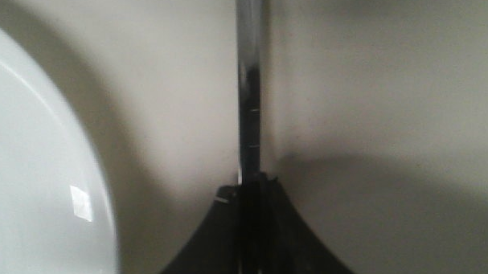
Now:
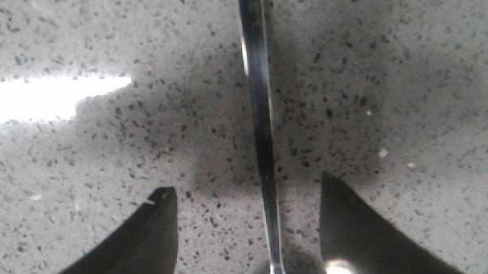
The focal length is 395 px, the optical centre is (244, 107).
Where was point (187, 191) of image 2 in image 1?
out of view
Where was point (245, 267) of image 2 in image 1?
out of view
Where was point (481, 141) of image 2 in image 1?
out of view
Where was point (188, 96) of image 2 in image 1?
out of view
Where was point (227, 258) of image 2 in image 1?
out of view
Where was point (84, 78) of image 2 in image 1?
out of view
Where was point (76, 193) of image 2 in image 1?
out of view
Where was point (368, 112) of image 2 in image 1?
out of view
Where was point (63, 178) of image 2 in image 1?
out of view
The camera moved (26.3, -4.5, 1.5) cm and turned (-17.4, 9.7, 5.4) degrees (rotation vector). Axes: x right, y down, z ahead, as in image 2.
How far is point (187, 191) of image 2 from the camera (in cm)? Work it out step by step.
Match in image 1: out of view, so can't triangulate
Depth ≈ 14.5 cm
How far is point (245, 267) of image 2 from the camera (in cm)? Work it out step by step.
Match in image 1: out of view, so can't triangulate
Depth ≈ 15.7 cm
